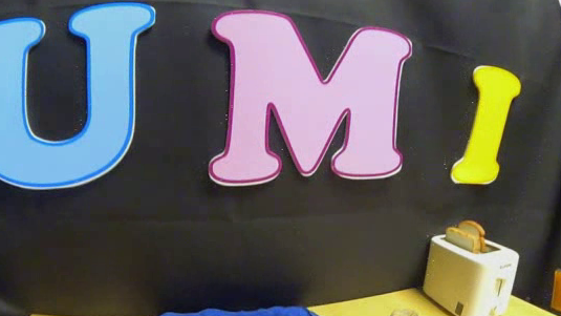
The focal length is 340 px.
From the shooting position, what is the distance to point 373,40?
1.828 feet

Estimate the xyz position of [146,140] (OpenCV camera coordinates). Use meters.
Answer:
(-0.202, -0.034, 0.475)

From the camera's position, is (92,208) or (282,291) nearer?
(92,208)

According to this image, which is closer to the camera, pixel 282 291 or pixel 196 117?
pixel 196 117

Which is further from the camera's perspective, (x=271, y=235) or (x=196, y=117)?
(x=271, y=235)

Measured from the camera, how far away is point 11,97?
375 mm

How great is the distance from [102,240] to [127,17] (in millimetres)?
413

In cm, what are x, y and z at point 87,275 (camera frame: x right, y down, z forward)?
(-35.0, 23.5, 49.5)

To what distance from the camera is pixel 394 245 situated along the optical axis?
0.652m

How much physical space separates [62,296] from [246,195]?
43.9cm

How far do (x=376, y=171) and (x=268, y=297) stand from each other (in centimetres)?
34.6

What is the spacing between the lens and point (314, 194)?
571 millimetres

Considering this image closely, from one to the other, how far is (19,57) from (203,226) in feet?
1.446

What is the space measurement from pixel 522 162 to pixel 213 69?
0.739 m

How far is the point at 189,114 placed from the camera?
0.490 meters

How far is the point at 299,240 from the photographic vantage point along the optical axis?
58.4 cm

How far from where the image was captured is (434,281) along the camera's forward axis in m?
0.659

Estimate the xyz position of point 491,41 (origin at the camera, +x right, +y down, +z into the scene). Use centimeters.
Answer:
(47.1, -30.9, 59.7)

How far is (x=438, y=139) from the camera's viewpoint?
62.5cm

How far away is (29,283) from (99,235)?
220 mm

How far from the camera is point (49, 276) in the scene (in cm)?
47.4
